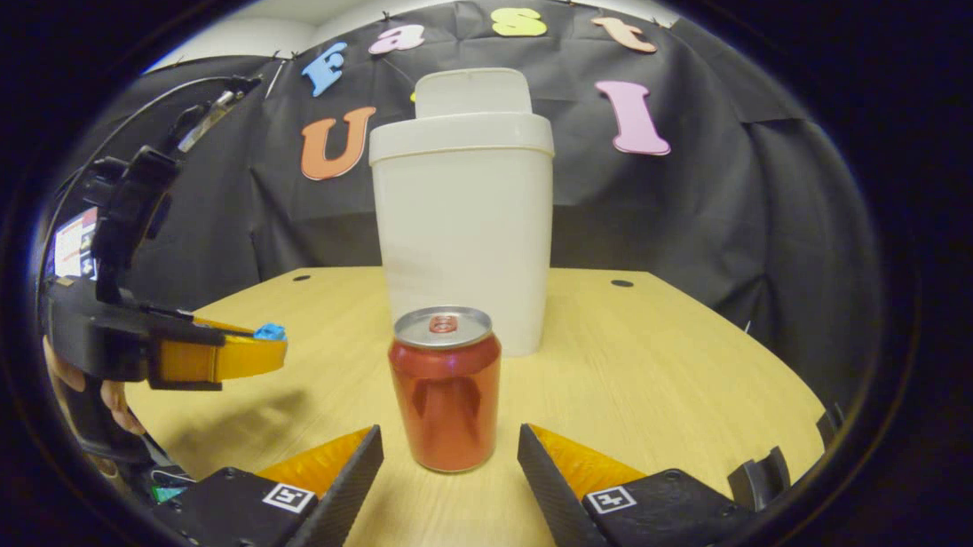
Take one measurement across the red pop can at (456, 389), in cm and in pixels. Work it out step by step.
Real span ≈ 5.8 cm
Endpoints: (395, 389), (498, 389)
Span in pixels = 498 − 395 = 103 px
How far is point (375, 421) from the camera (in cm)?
22.3
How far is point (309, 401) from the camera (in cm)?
24.3
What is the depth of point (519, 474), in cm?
16.3
